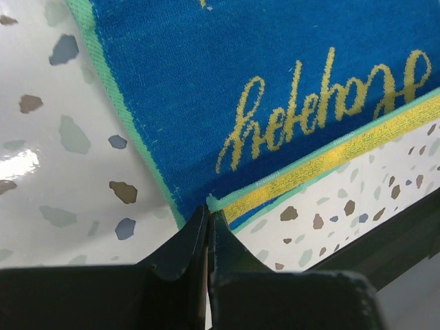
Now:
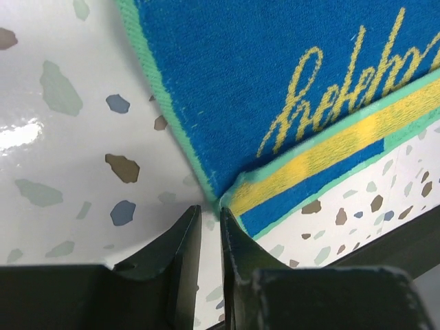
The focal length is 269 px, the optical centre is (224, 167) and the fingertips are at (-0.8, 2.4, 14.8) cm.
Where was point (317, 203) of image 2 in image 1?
[294, 210]
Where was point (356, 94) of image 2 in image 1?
[305, 116]
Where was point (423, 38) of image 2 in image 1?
[360, 70]
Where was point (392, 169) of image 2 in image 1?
[358, 176]
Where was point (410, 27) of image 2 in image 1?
[343, 61]
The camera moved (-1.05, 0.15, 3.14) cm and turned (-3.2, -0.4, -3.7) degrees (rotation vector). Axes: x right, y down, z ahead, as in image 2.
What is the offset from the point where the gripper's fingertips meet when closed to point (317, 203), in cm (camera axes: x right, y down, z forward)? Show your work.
In image 1: (294, 210)
Lens distortion: small
Corrected for the turn = (294, 210) rotated by (3.2, 0.4, 3.7) degrees = (293, 199)
Shift in x = 293 - 317 = -24 px
Pixels from centre = 293 - 224 = 69 px
Depth = (focal length × move right - pixels from centre × move ahead) / shift = (269 × (-1.05) - 69 × 3.14) / (-24) = (-282.45 - 216.66) / (-24) = -499.11 / (-24) = 20.8 cm
Right of the camera = (x - centre x) × depth / focal length = (317 - 224) × 20.8 / 269 = 7.2 cm
Down from the camera = (y - centre y) × depth / focal length = (203 - 167) × 20.8 / 269 = 2.8 cm
Offset = (right, down, depth) - fingertips = (7.2, 2.8, 20.8) - (-0.8, 2.4, 14.8) = (8.0, 0.4, 6.0) cm
Would closing now pinch that exact spot? no
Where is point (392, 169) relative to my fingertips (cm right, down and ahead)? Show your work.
In image 1: (358, 176)
Lens distortion: small
Corrected for the turn = (358, 176) rotated by (3.2, 0.4, 3.7) degrees = (360, 170)
Shift in x = 360 - 392 = -32 px
Pixels from centre = 360 - 224 = 136 px
Depth = (focal length × move right - pixels from centre × move ahead) / shift = (269 × (-1.05) - 136 × 3.14) / (-32) = (-282.45 - 427.04) / (-32) = -709.49 / (-32) = 22.2 cm
Right of the camera = (x - centre x) × depth / focal length = (392 - 224) × 22.2 / 269 = 13.9 cm
Down from the camera = (y - centre y) × depth / focal length = (169 - 167) × 22.2 / 269 = 0.2 cm
Offset = (right, down, depth) - fingertips = (13.9, 0.2, 22.2) - (-0.8, 2.4, 14.8) = (14.7, -2.2, 7.4) cm
Would closing now pinch that exact spot? no
